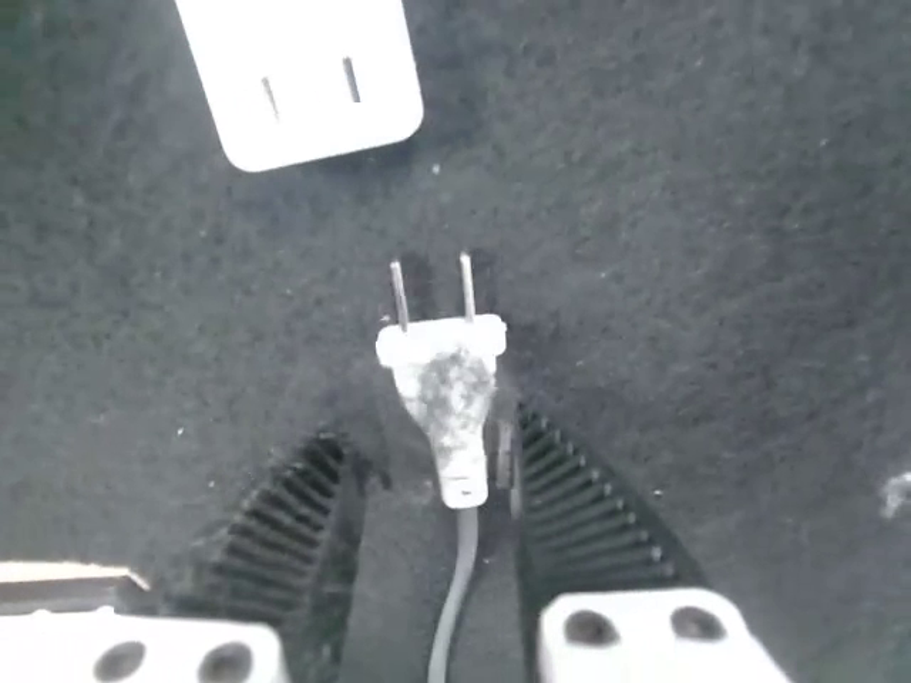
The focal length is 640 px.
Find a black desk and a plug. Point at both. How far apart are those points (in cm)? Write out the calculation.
Black desk: pixel (711, 214), depth ≈ 12.0 cm
Plug: pixel (443, 386), depth ≈ 12.3 cm
Difference across the image ≈ 5.9 cm
Depth difference = 12.3 - 12.0 = 0.3 cm
Total distance = √(difference across the image² + depth difference²) = √(5.9² + 0.3²) = 5.9 cm
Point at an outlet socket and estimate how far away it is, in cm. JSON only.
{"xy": [306, 78], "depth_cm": 9.3}
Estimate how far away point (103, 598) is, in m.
0.154
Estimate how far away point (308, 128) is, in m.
0.096
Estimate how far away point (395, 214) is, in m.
0.120
